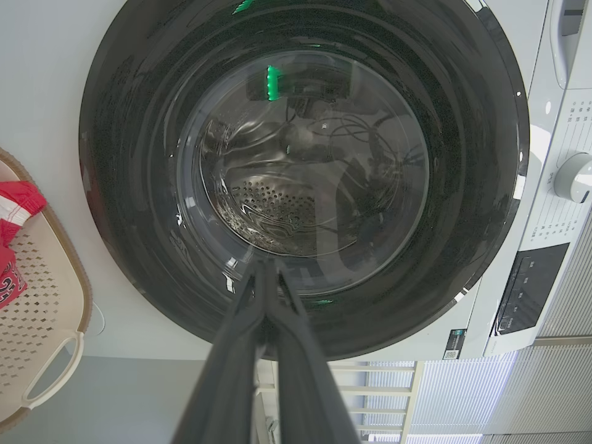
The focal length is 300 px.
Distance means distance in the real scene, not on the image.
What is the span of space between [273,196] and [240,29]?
7.26 inches

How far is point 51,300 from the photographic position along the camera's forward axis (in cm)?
40.0

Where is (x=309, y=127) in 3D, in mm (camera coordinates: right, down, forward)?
(15, -104, 332)

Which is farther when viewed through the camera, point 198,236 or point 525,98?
point 198,236

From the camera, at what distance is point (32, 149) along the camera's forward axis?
32.6 cm

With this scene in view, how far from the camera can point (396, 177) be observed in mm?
346

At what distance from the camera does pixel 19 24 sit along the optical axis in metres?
0.264

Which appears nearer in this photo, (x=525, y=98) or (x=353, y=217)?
(x=525, y=98)

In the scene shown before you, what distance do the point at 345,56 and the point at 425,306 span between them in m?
0.290

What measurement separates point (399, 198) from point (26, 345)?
0.507 metres

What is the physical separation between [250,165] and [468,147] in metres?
0.229

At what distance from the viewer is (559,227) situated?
367 mm

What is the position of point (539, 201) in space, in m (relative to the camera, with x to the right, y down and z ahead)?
(0.272, -0.023, 0.347)

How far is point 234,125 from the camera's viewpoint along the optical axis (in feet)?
1.094

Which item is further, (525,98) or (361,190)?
(361,190)

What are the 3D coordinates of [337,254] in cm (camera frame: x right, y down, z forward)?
(5.4, 4.3, 39.7)

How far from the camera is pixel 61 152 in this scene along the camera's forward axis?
12.84 inches

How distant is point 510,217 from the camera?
1.012 ft

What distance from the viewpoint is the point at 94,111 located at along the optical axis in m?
0.273

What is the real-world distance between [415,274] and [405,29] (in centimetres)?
25.2

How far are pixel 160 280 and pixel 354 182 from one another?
26.2 cm
